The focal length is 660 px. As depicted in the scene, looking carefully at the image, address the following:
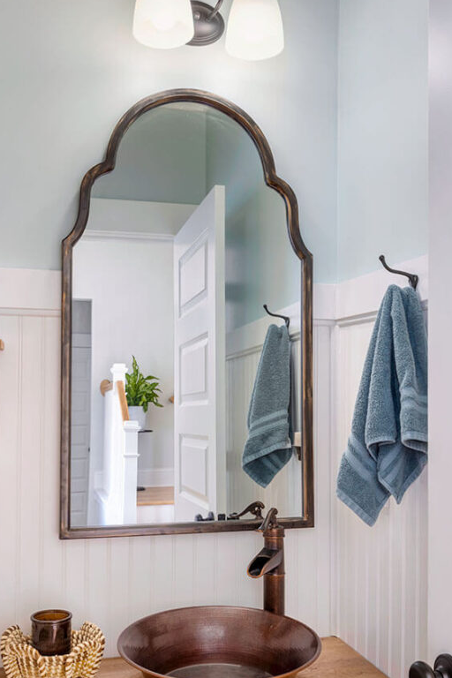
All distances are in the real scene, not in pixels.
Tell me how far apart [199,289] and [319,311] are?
337 mm

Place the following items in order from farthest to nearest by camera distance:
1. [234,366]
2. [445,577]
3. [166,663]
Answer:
[234,366] → [166,663] → [445,577]

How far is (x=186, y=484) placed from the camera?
5.22 ft

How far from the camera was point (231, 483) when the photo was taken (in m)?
1.62

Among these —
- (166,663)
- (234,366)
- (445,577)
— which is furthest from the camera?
(234,366)

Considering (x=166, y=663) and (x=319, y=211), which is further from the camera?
(x=319, y=211)

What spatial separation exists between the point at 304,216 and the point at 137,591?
1.05 meters

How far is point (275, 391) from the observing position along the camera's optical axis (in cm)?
167

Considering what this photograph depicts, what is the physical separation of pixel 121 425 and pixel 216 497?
0.97ft

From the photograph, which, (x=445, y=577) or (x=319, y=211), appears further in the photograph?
(x=319, y=211)

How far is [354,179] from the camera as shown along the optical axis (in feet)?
5.63

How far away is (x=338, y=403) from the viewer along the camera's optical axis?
173 cm

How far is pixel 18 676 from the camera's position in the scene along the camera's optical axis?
1321 mm

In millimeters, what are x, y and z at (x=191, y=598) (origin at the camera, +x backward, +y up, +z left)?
(-1617, -648, 87)

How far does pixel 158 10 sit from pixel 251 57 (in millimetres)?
259

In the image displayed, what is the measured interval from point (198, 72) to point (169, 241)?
1.45 ft

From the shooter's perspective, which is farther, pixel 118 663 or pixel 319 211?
pixel 319 211

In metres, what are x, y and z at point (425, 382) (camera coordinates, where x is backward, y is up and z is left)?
(-1.34, -0.09, -0.40)

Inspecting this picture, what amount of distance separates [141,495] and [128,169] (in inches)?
31.0

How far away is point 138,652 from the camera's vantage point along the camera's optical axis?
1.32m

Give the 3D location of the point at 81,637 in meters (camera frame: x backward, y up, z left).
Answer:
(-1.42, -0.66, 0.32)

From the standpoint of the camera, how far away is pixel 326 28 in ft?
5.98

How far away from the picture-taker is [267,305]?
168cm
